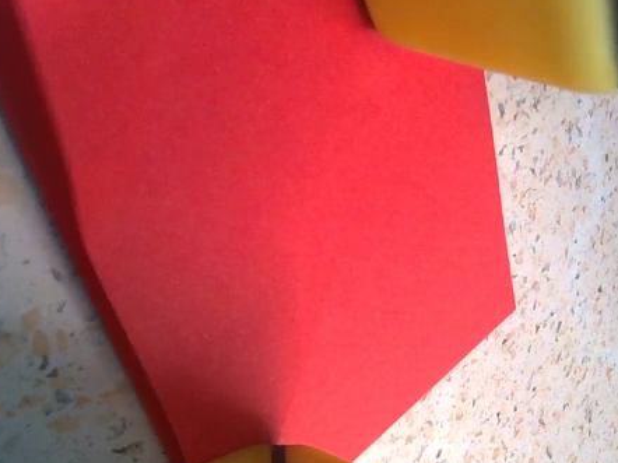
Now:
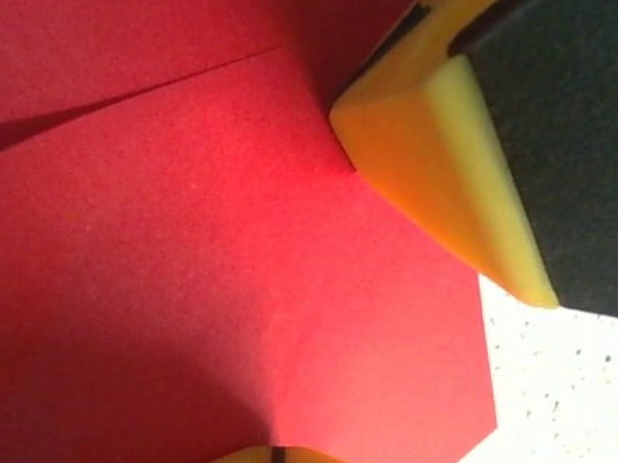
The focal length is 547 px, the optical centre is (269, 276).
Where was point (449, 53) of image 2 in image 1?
out of view
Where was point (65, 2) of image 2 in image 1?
out of view
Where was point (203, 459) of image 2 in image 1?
on the gripper
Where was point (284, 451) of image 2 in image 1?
on the gripper
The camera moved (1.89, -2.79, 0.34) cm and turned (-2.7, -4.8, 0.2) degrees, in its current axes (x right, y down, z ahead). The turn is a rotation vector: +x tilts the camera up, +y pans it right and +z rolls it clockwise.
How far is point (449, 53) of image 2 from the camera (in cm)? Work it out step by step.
Match in image 1: out of view, so can't triangulate
Depth ≈ 5.0 cm
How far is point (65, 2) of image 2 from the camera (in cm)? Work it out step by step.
Match in image 1: out of view, so can't triangulate
Depth ≈ 6.3 cm
